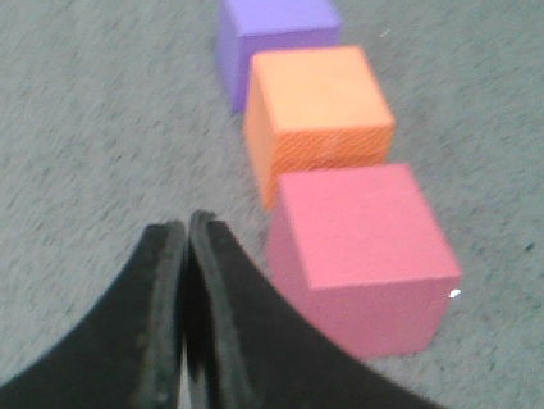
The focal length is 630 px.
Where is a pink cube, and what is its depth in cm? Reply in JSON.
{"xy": [359, 254], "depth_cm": 24.6}
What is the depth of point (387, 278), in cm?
23.8
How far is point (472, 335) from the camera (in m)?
0.284
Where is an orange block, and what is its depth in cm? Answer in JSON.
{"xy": [319, 113], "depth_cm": 30.6}
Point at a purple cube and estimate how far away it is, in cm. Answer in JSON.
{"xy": [284, 10], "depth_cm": 37.6}
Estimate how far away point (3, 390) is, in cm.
6.2
